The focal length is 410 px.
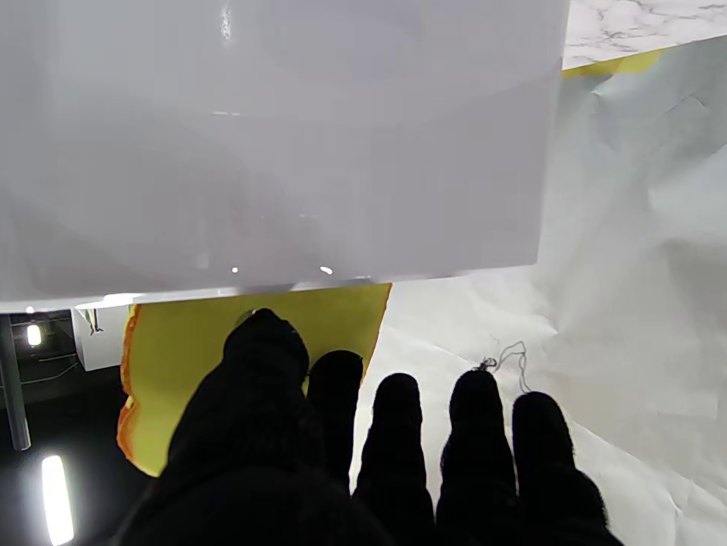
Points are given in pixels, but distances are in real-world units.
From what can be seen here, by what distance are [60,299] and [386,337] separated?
0.823 m

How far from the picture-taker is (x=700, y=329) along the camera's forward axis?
1.809ft

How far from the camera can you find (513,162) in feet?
0.526

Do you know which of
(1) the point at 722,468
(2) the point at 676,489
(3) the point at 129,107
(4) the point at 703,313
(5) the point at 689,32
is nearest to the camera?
(3) the point at 129,107

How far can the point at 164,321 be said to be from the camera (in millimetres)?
127

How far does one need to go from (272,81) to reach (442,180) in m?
0.063

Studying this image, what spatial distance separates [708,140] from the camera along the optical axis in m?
0.563

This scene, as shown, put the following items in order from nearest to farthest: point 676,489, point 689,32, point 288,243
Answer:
1. point 288,243
2. point 689,32
3. point 676,489

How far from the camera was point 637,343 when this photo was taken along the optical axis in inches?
24.15

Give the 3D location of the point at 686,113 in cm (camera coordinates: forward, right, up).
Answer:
(58.6, 47.5, 23.4)

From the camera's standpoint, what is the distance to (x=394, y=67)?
0.404 feet

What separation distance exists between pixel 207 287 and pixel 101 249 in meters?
0.024

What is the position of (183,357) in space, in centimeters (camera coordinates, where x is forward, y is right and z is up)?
(13.0, -5.5, -2.6)

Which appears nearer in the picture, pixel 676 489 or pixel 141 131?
pixel 141 131

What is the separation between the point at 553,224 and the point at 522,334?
0.681 ft

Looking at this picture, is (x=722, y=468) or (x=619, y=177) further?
(x=619, y=177)

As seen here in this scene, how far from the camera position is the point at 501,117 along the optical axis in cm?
15.2

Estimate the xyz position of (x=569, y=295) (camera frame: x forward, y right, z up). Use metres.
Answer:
(0.706, 0.364, -0.039)

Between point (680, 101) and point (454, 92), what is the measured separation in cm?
66.1

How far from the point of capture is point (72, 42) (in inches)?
3.44

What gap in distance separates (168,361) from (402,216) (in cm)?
8.5

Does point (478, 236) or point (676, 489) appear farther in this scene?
point (676, 489)

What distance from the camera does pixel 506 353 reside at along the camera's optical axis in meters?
0.777
